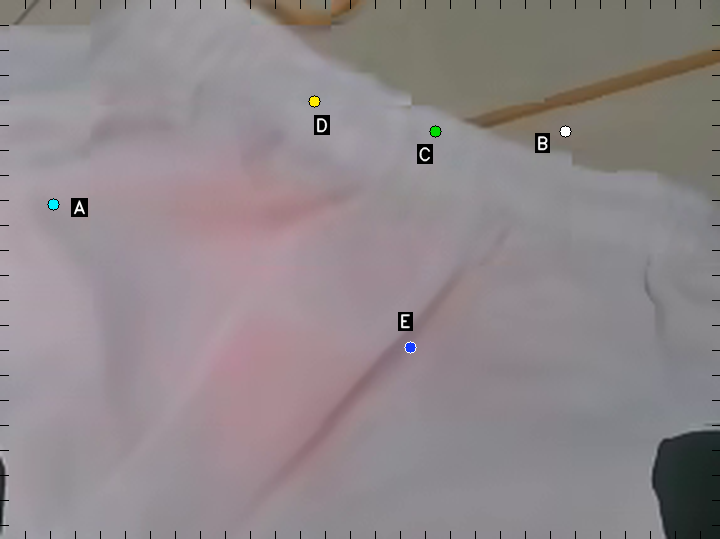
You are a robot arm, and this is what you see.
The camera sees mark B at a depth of 0.34m.
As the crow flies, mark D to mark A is 0.08m.
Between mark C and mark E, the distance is 0.08m.
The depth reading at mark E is 0.25m.
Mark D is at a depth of 0.31m.
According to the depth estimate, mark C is 0.31m from the camera.
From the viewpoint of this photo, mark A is 0.28m away.
